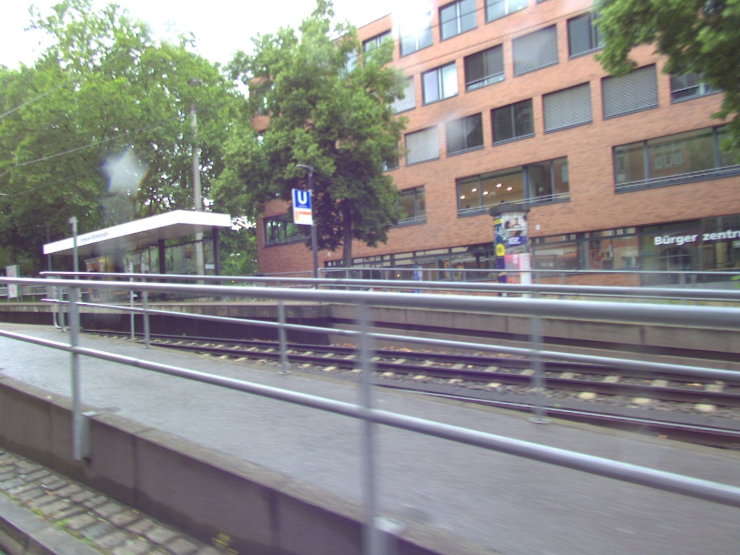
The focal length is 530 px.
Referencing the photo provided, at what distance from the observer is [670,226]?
2482 centimetres

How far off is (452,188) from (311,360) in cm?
2189

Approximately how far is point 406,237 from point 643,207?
1233 centimetres

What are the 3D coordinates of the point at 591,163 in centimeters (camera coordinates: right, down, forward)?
(1051, -528, 2634)

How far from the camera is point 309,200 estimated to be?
16.1m

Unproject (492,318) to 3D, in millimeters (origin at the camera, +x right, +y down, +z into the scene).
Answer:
(2499, 824, 11138)

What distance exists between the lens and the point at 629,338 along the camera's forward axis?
9.81 metres

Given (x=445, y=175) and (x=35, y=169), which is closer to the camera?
(x=35, y=169)

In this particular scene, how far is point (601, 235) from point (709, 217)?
4.21 m

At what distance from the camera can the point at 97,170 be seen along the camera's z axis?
27.4 meters

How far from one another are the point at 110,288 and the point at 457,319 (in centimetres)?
1772

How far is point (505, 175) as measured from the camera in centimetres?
3069

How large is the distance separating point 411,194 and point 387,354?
24.2 metres

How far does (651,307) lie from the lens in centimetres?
1529

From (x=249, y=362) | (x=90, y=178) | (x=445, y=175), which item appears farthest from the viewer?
(x=445, y=175)

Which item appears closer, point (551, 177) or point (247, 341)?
point (247, 341)

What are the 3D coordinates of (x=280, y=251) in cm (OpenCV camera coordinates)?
(-663, -184, 3834)

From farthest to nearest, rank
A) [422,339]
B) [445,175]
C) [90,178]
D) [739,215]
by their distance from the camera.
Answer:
1. [445,175]
2. [90,178]
3. [739,215]
4. [422,339]

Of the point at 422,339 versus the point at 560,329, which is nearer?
the point at 560,329

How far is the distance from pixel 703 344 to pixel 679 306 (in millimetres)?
6345

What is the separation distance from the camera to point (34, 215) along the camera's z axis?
112ft

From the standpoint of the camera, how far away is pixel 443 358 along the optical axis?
1044cm

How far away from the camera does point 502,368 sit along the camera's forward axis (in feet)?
31.0
